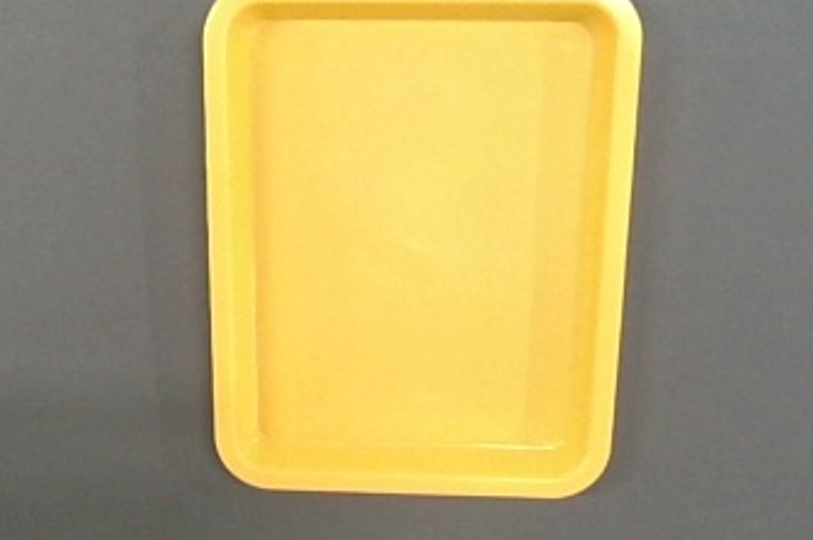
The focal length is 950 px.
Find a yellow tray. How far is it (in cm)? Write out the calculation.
Pixel: (421, 141)
Opposite edges: (209, 233), (624, 239)
Size in the image = √((624 − 209)² + (239 − 233)²) = 415 px
Actual size ≈ 26.4 cm
Distance from the camera = focal length × actual size ÷ size in the image = 950 × 26.4 ÷ 415 = 60.4 cm
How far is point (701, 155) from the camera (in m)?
0.607
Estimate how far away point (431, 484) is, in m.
0.651
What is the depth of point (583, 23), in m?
0.588
